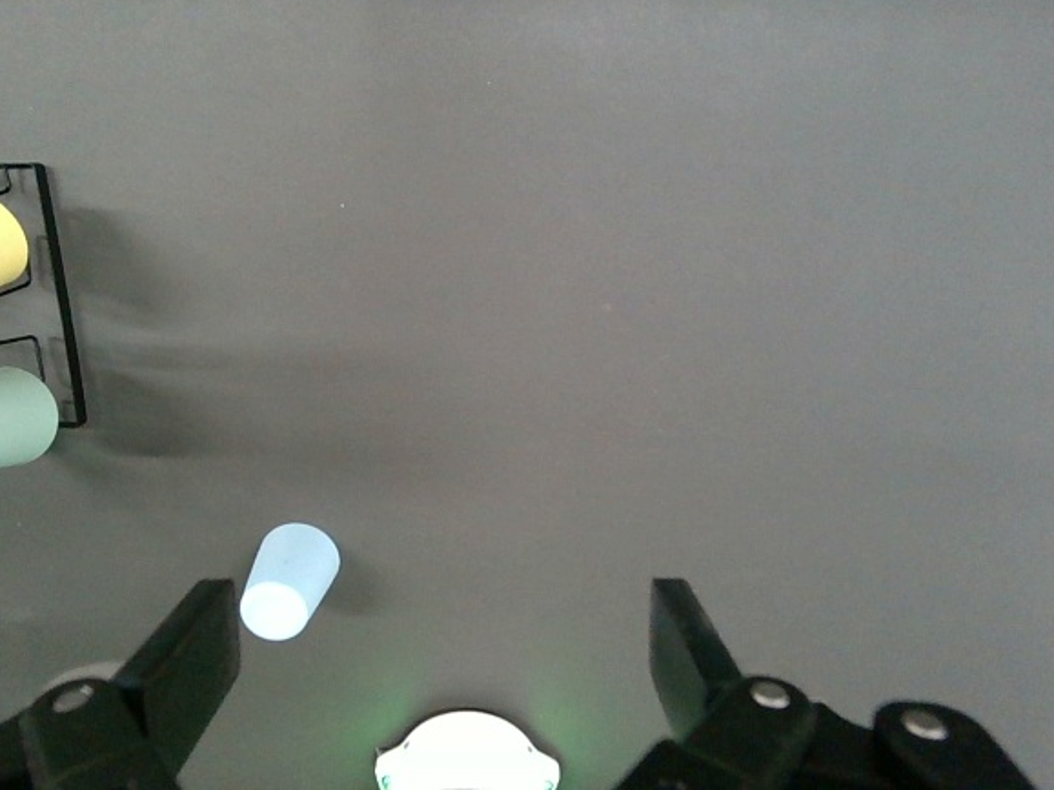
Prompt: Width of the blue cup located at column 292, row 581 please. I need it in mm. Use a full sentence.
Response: A gripper closing on the blue cup located at column 292, row 581 needs an opening of about 68 mm.

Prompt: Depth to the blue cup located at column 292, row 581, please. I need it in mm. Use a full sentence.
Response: The blue cup located at column 292, row 581 is at a depth of 586 mm.

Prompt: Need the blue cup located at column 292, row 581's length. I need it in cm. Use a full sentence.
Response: The longest measurement of the blue cup located at column 292, row 581 is around 10.6 cm.

